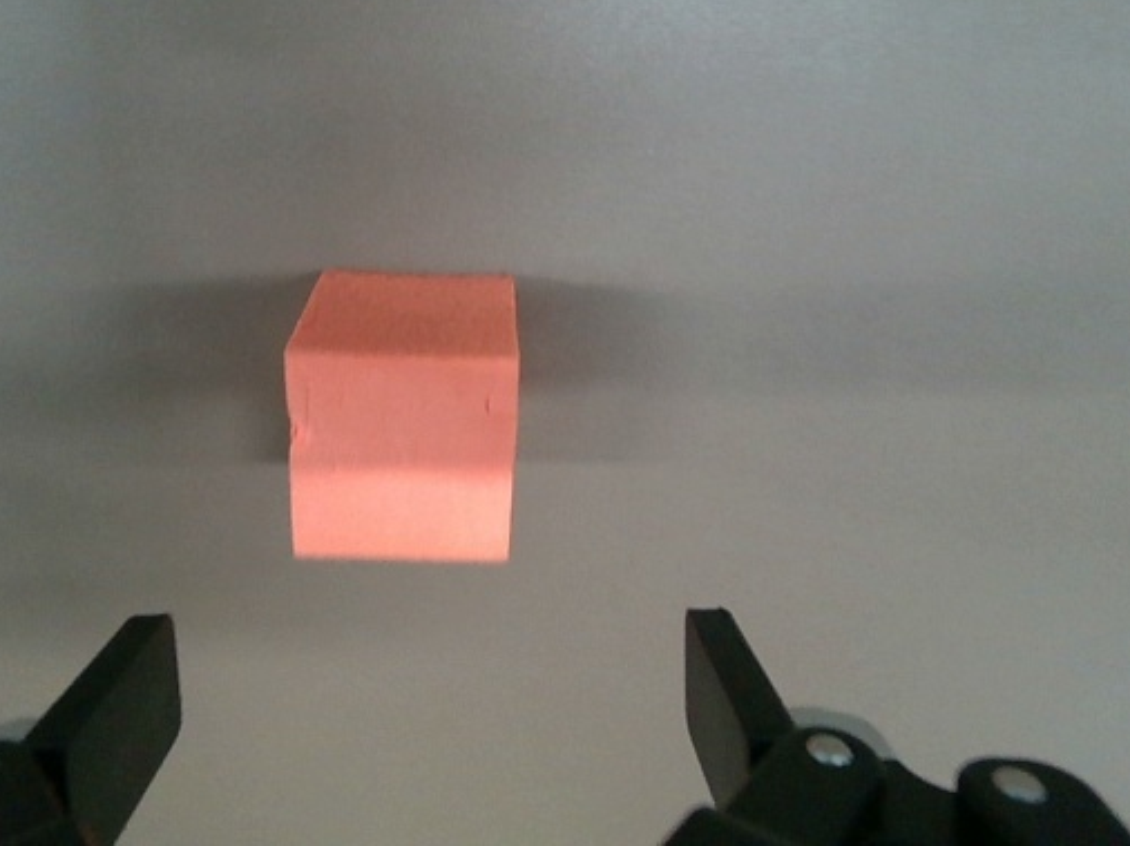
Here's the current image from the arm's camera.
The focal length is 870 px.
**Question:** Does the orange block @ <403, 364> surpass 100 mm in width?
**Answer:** No

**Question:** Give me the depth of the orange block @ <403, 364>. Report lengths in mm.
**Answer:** 219 mm

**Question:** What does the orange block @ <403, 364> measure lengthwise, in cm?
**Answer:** 8.4 cm

